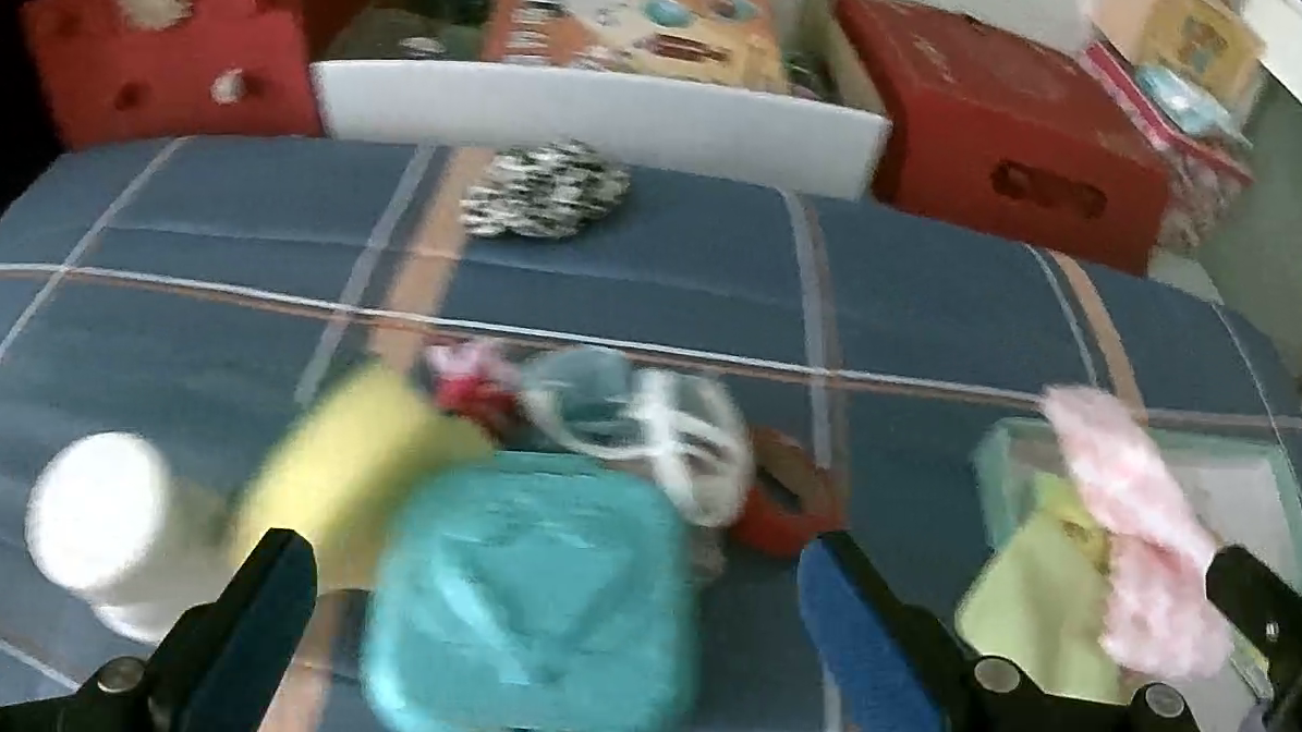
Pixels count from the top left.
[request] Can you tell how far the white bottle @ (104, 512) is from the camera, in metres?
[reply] ~0.154 metres
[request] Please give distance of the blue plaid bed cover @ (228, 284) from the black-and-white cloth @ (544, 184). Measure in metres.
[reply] ~0.180 metres
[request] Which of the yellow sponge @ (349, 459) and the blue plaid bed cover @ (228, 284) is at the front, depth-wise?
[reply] the yellow sponge
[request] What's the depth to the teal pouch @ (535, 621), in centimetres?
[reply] ~15.7 centimetres
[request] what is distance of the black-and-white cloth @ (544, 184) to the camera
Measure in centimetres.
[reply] ~34.9 centimetres
